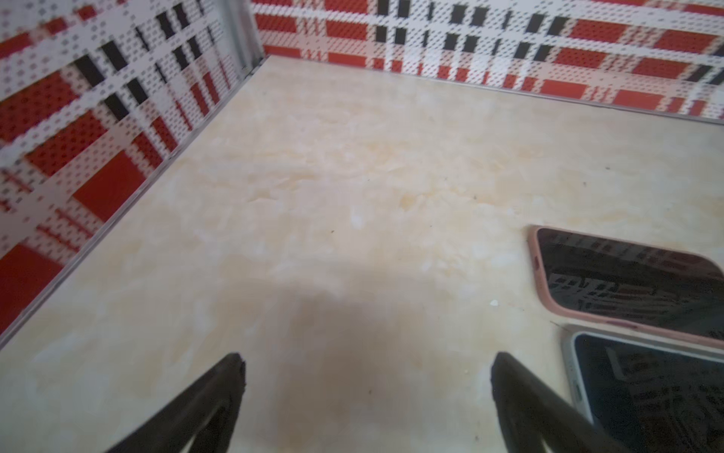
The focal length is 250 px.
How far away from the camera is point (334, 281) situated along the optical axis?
0.201m

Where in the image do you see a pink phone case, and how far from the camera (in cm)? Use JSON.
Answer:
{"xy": [539, 270], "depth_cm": 20.6}

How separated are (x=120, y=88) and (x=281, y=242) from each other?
9.45 inches

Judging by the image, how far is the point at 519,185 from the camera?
27.0 cm

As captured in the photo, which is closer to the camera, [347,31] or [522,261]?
[522,261]

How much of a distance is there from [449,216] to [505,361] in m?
0.166

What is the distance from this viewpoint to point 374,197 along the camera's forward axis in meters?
0.251

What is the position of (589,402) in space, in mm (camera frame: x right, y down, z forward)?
(135, 101, 155)

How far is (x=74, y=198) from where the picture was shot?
241 mm

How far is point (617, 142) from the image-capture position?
321 millimetres

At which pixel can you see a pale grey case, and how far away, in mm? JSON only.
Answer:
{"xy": [568, 364], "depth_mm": 171}

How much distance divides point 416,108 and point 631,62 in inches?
13.24

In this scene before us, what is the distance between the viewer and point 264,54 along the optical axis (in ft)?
1.464

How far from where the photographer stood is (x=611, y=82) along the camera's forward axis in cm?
40.1

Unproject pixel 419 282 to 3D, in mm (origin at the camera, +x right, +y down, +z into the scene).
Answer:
(42, 44, 203)

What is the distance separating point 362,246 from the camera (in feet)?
0.722

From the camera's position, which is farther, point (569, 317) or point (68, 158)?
point (68, 158)

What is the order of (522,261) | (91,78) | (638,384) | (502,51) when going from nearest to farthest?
1. (638,384)
2. (522,261)
3. (91,78)
4. (502,51)

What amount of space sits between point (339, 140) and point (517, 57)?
1.063 feet
